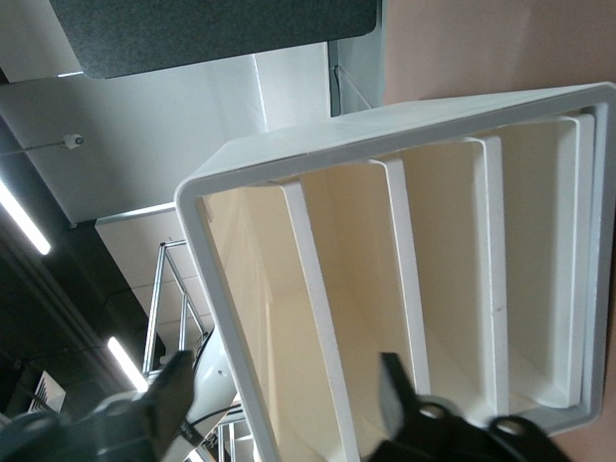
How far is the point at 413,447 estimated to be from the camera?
3.46 inches

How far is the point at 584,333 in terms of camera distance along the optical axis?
310mm

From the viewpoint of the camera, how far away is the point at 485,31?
1.254ft

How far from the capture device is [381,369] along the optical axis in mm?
146

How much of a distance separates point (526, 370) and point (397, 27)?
0.503 metres

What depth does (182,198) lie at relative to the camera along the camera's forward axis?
230mm

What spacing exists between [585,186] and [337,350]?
211 millimetres

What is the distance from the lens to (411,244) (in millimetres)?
264

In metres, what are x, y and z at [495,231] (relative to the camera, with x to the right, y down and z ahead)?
(0.133, 0.000, 0.272)

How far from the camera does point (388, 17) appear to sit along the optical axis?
616 millimetres

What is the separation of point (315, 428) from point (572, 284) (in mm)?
252

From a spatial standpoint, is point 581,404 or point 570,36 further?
point 581,404

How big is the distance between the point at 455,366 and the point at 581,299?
134mm

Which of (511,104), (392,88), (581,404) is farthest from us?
(392,88)

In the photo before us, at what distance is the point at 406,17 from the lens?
550mm

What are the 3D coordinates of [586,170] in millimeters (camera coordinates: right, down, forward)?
(194, -42, 265)

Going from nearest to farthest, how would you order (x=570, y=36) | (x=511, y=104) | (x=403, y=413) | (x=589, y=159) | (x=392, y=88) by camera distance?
(x=403, y=413), (x=511, y=104), (x=589, y=159), (x=570, y=36), (x=392, y=88)

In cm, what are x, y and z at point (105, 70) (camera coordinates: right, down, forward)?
(-128.7, -102.4, 244.8)

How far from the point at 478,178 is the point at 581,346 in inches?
6.91

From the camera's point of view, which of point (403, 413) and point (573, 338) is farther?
point (573, 338)

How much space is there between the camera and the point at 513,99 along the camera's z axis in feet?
0.850

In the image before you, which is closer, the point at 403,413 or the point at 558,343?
the point at 403,413

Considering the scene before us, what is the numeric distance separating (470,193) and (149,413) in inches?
9.98
